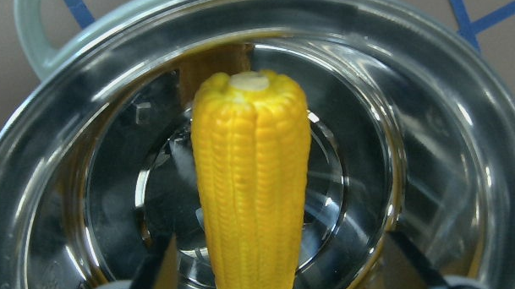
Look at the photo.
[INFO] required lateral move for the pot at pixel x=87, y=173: left
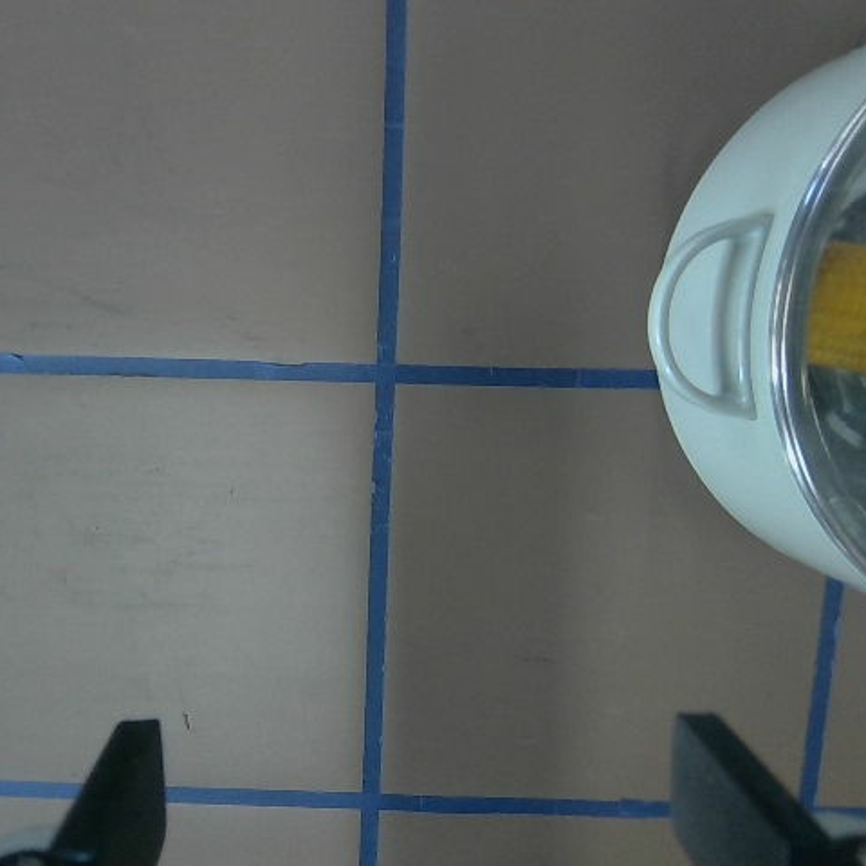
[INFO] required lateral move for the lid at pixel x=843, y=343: right
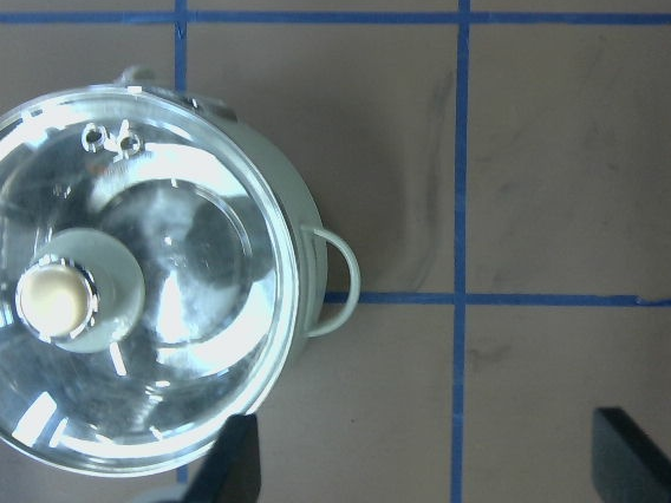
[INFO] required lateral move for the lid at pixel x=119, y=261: left
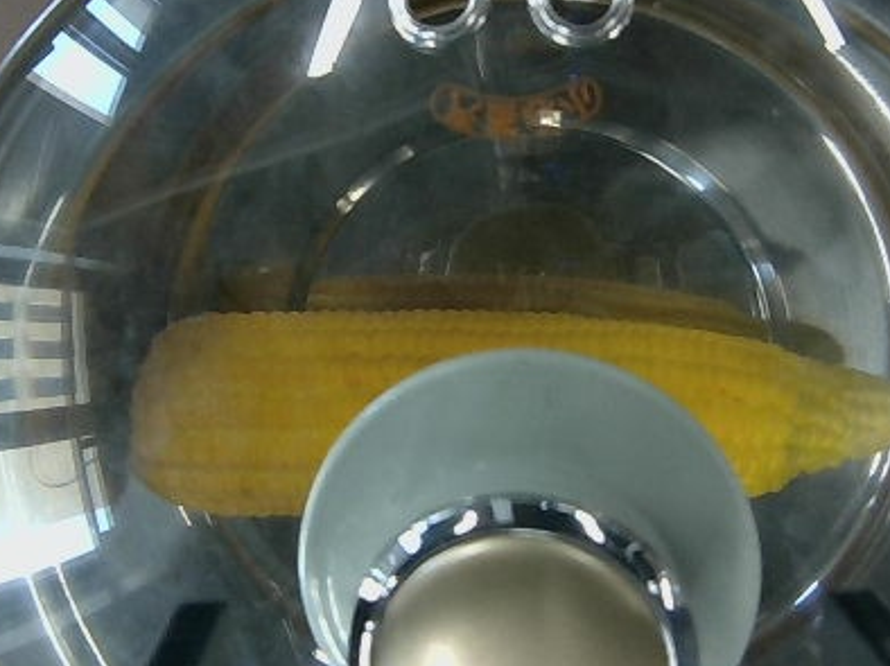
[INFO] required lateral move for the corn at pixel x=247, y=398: left
